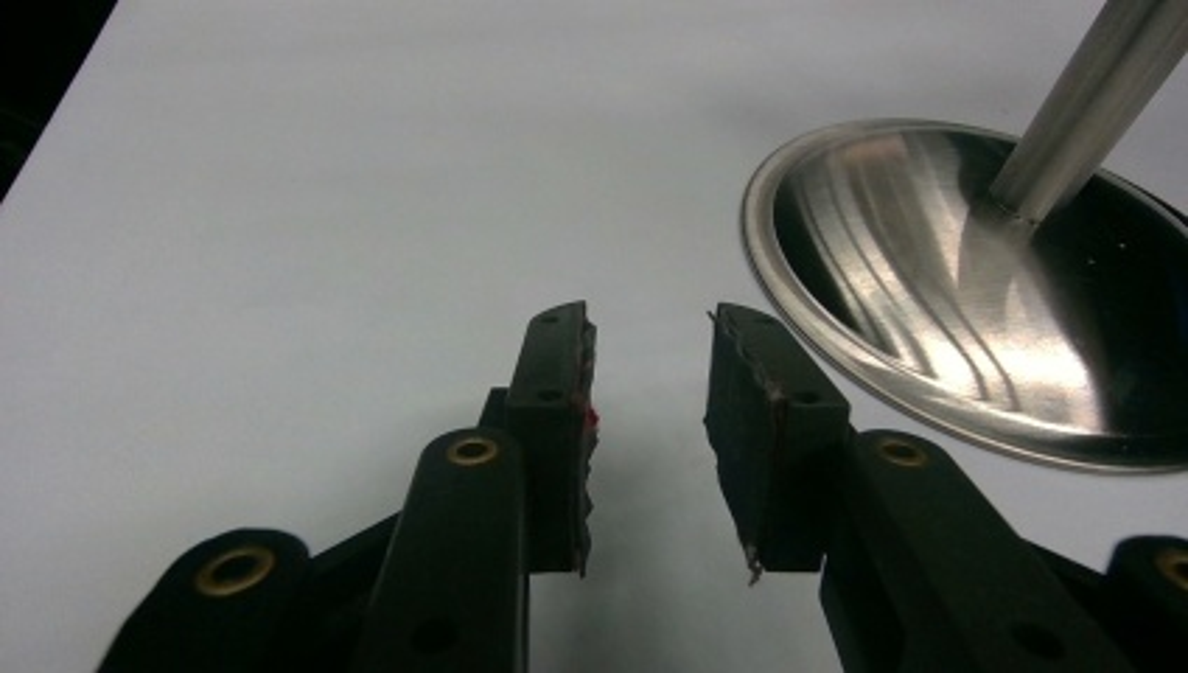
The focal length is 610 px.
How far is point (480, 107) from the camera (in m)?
0.230
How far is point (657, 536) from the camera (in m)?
0.122
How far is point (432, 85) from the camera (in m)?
0.240
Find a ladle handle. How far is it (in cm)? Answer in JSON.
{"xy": [1133, 49], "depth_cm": 13.2}
